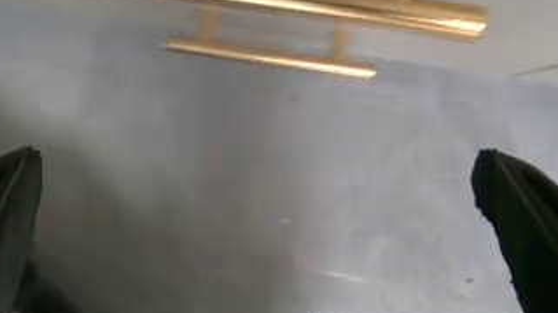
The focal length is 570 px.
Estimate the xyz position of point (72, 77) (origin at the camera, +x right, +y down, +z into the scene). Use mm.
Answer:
(-225, -86, 608)

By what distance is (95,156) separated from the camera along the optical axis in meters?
0.615

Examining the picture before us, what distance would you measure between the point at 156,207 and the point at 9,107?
195 millimetres

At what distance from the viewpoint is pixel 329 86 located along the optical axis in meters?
0.627

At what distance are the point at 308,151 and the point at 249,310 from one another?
0.193 m

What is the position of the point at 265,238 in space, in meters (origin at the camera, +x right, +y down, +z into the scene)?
(-0.017, 0.091, 0.633)

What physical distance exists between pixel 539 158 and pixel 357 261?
0.729 feet

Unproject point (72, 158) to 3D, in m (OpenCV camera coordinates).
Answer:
(-0.229, 0.002, 0.615)

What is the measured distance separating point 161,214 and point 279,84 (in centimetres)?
19.2

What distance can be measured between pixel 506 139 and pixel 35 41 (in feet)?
1.696

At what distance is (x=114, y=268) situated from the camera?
25.26 inches

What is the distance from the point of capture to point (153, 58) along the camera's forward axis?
61.5 centimetres

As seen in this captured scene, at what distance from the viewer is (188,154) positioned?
619mm

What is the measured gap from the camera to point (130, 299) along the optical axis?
25.46 inches

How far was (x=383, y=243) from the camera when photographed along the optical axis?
636mm

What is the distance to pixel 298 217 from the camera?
2.065 feet

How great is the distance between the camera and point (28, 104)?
1.988ft

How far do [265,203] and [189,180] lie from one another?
86mm
